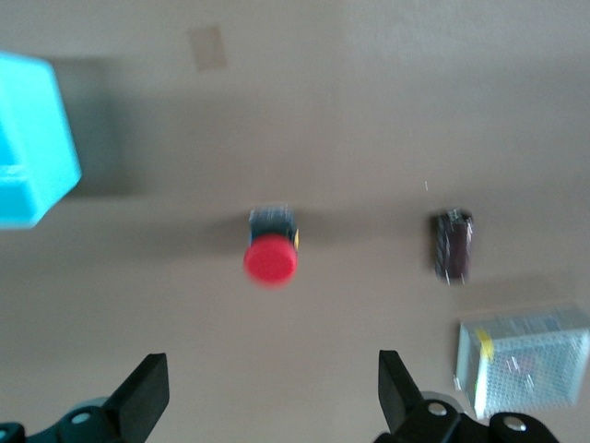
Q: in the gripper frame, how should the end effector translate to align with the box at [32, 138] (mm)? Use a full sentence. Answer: Depth aside, aligning with the box at [32, 138] needs a move of 166 mm left and 113 mm up.
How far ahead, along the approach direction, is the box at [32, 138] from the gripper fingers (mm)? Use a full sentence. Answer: In the pointing direction, the distance still to close between the jaws and the box at [32, 138] is 81 mm.
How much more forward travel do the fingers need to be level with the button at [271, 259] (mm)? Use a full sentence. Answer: The gripper's remaining advance to be level with the button at [271, 259] is 90 mm.
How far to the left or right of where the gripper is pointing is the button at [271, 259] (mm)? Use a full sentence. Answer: With respect to the gripper tips, the lateral displacement of the button at [271, 259] is 8 mm left.
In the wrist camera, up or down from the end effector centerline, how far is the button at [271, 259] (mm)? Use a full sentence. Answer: From the hand camera's perspective, the button at [271, 259] is offset from the gripper centerline by 30 mm up.
